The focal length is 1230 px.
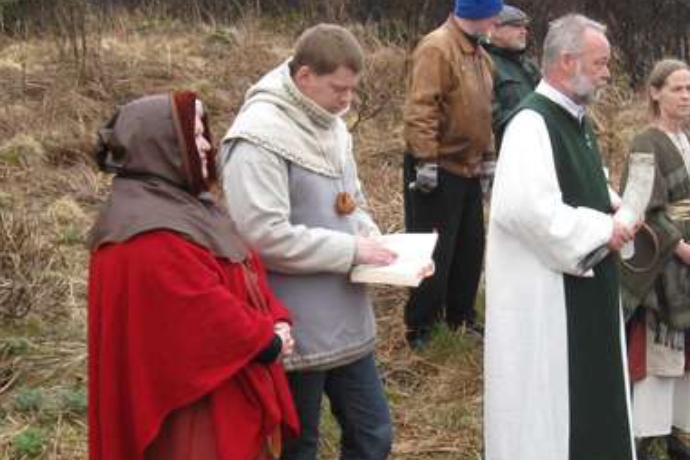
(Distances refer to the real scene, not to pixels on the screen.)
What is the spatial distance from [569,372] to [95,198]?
22.1 ft

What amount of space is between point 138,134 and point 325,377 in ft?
3.71

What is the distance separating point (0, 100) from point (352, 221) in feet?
32.0

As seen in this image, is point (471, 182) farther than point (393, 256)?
Yes

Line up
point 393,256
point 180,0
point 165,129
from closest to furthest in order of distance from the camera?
point 165,129 → point 393,256 → point 180,0

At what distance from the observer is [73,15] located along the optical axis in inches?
553

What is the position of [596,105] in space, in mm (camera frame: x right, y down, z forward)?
(2809, -1388, 13616)

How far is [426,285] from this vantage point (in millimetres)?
6976

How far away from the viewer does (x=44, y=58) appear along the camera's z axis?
554 inches

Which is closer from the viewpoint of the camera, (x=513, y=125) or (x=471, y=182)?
(x=513, y=125)

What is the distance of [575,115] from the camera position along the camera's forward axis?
4.42 metres

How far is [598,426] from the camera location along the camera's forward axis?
442 cm

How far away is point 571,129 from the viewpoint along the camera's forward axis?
4436 millimetres

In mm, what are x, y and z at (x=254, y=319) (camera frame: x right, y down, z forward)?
(-241, 240, 3298)

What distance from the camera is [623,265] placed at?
5081mm

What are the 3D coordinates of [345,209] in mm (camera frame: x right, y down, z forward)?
(1, -66, 3948)

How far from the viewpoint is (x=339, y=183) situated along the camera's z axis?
157 inches

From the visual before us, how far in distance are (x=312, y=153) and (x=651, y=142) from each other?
1.89 metres

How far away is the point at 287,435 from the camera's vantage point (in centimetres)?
377

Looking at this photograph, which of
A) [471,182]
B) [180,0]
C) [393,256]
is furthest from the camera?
[180,0]

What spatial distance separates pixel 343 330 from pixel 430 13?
1228cm

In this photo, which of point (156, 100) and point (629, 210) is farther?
point (629, 210)

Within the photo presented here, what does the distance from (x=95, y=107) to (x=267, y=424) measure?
1005cm
